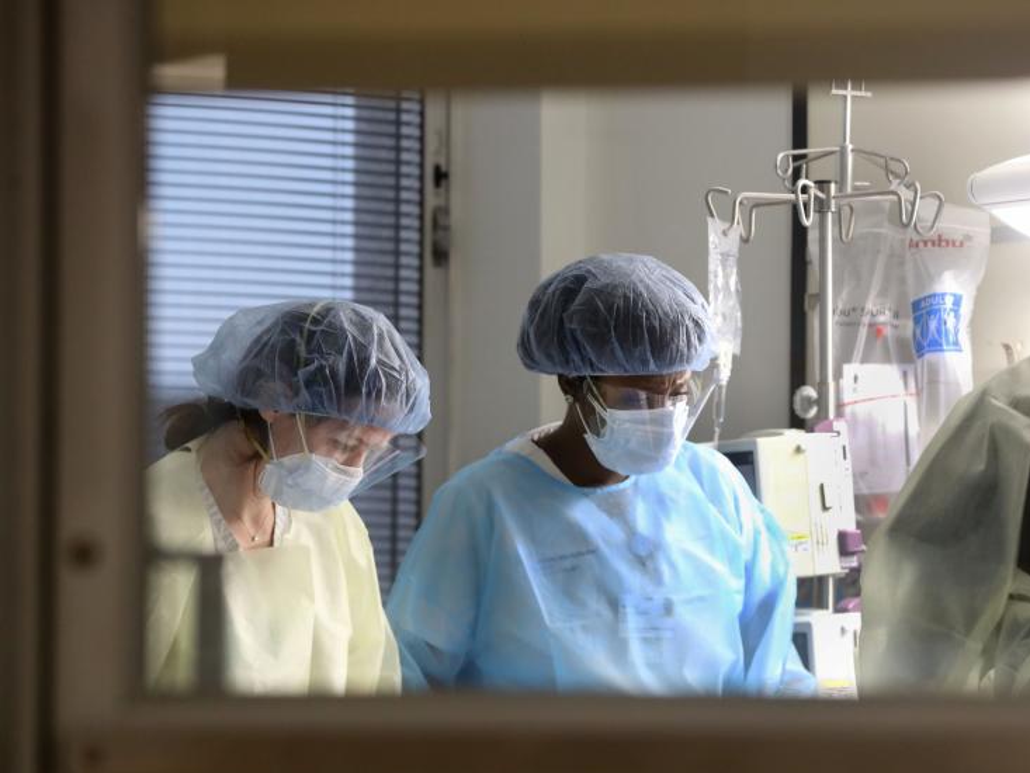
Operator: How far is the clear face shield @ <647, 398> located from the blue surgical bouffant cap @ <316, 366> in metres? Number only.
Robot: 0.47
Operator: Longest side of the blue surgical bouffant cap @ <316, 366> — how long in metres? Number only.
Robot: 0.28
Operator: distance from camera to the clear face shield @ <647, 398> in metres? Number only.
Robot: 2.79
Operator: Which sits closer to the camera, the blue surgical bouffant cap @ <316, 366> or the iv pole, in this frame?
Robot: blue surgical bouffant cap
